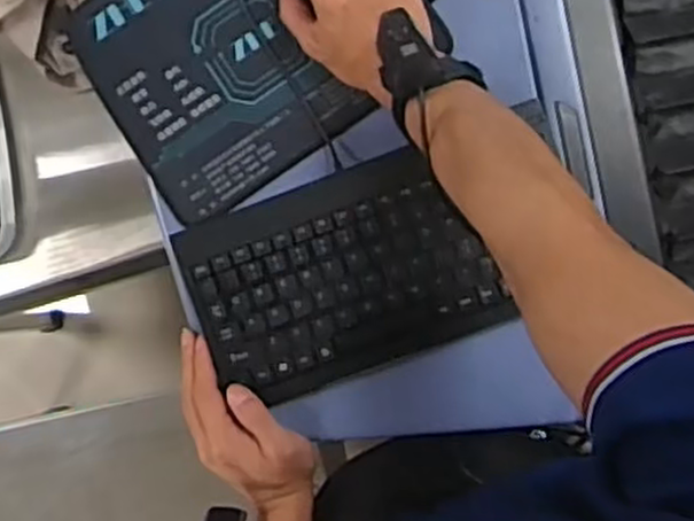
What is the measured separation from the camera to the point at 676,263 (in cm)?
65.5

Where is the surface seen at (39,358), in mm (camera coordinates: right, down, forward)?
(-580, 185, 1613)

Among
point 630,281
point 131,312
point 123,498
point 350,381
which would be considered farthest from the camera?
point 131,312

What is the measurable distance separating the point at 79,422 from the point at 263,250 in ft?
1.420

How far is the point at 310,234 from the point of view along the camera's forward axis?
644 millimetres

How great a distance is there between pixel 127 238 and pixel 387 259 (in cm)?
43.8

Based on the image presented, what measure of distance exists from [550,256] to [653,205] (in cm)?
28.4

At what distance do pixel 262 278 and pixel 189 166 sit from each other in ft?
0.362

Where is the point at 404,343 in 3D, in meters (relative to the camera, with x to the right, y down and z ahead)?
(0.043, 0.062, 0.641)

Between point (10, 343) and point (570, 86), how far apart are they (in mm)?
1287

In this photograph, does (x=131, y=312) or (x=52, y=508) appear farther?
(x=131, y=312)

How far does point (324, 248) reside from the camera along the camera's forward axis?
2.114 ft

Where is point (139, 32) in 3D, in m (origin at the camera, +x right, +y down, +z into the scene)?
(-0.166, -0.182, 0.692)

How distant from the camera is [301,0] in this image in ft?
2.128

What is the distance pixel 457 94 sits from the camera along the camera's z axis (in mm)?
566

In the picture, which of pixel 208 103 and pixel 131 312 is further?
pixel 131 312

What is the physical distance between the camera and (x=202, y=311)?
65.2 centimetres

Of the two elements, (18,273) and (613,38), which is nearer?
(613,38)

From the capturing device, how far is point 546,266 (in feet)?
1.351

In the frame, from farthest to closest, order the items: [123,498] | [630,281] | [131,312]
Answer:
[131,312] > [123,498] > [630,281]

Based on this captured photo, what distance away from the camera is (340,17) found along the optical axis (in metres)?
0.618

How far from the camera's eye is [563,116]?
0.661m

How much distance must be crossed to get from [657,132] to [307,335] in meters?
0.309
